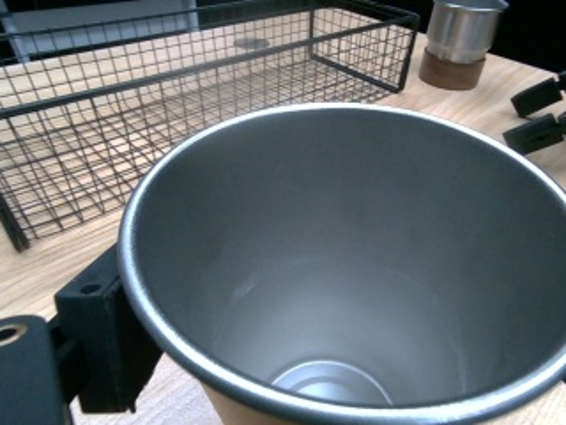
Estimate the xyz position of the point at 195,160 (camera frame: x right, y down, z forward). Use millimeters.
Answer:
(-20, -12, 88)

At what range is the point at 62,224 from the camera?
245 millimetres

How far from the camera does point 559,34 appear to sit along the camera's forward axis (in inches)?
34.70

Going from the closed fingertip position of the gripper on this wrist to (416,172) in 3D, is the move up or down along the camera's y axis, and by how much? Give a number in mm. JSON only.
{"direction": "up", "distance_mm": 18}

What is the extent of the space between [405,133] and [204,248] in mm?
59

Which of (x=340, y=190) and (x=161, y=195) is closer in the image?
(x=161, y=195)

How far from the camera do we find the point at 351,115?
0.100 meters

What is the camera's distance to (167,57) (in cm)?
47.0

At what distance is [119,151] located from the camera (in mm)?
309

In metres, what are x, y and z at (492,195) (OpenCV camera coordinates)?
(0.050, -0.004, 0.088)

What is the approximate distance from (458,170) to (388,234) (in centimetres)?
3.1

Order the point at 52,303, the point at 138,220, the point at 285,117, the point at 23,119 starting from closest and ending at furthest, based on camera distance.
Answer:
the point at 138,220
the point at 285,117
the point at 52,303
the point at 23,119

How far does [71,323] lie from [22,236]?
19.3 cm

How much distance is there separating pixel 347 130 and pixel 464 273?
4.8 centimetres

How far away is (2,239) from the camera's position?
235 millimetres

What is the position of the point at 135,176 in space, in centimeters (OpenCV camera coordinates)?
(-10.7, -2.6, 28.6)

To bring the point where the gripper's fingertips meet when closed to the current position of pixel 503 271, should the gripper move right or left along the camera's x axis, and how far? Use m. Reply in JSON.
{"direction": "right", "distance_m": 0.035}

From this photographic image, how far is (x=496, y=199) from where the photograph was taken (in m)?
0.088

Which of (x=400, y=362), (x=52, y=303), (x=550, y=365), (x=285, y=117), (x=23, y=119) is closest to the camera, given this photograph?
(x=550, y=365)

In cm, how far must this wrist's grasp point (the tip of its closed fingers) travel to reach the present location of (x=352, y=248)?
1.5

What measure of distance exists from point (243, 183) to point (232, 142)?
0.011 m

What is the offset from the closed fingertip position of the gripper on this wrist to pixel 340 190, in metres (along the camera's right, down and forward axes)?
(0.001, -0.014, 0.001)

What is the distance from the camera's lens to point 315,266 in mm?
129

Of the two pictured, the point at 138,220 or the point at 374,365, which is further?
the point at 374,365

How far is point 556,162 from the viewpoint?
31.3cm

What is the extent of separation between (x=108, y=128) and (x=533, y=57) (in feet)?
3.453

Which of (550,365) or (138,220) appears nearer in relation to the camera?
(550,365)
